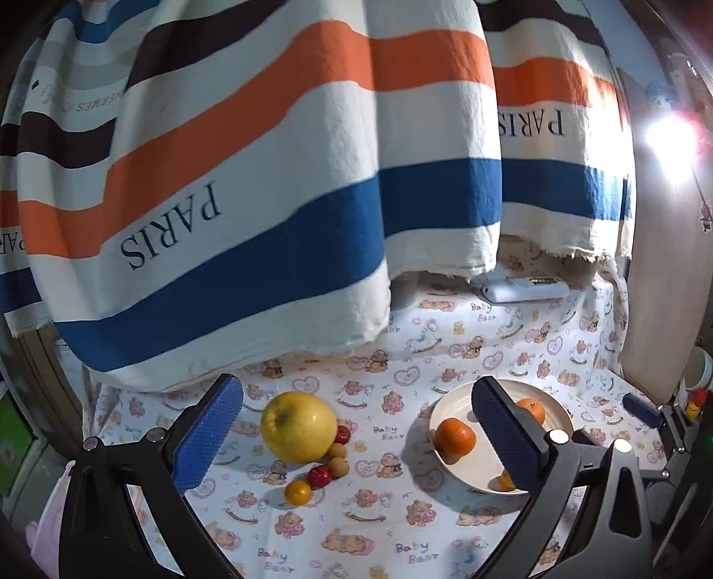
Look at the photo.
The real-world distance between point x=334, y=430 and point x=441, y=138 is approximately 12 in.
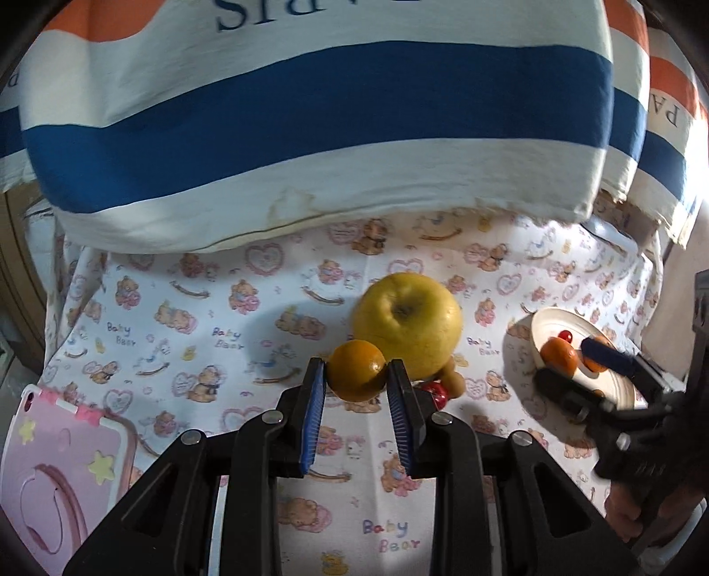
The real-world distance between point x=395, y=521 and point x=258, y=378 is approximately 6 in.
